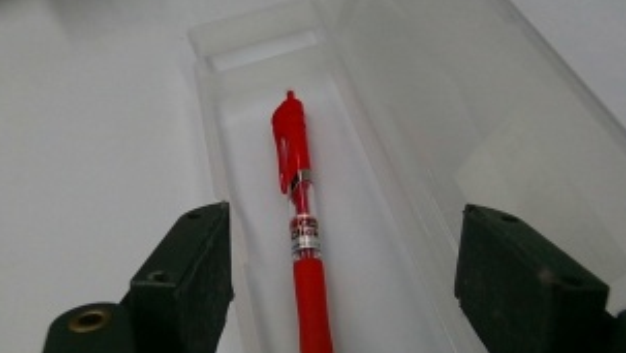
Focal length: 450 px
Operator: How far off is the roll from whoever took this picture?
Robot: I can't find the roll in this picture.
